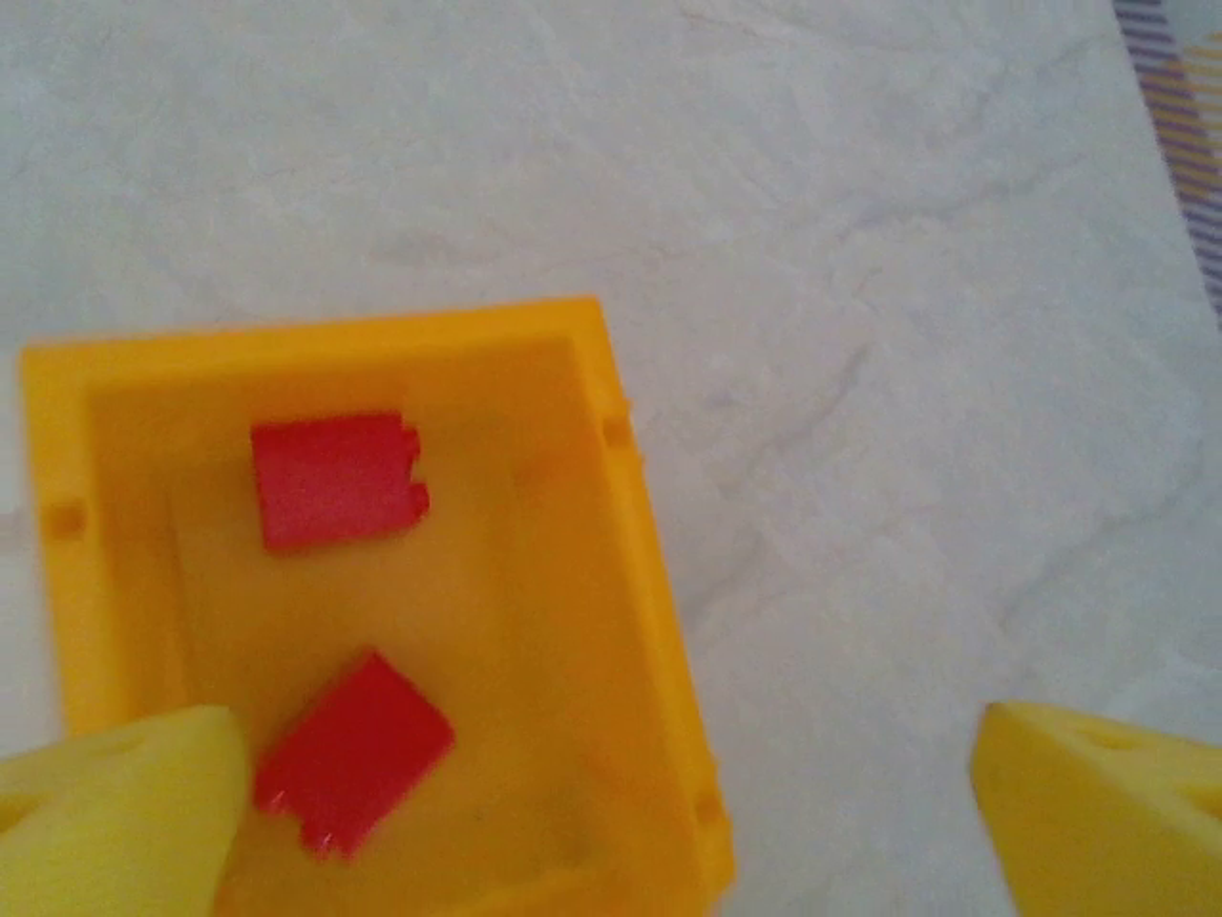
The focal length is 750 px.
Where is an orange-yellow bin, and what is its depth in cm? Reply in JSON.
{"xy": [524, 606], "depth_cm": 23.7}
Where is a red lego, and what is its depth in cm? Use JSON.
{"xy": [371, 740], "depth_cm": 18.5}
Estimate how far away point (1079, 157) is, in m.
0.380
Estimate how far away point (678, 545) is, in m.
0.264
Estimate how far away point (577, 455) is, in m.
0.187
